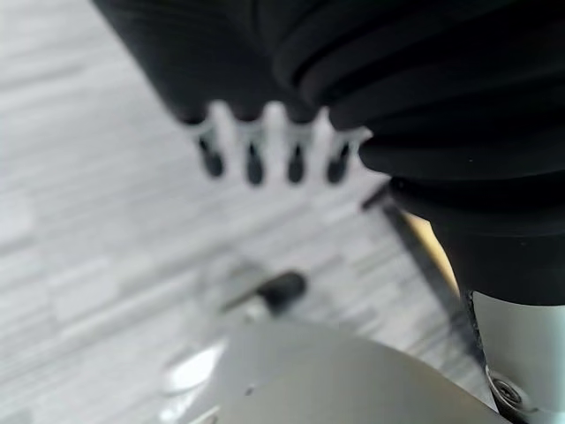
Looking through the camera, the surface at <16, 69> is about 616 mm away.
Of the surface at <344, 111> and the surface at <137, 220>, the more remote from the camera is the surface at <137, 220>.
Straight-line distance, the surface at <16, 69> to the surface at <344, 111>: 896 mm.
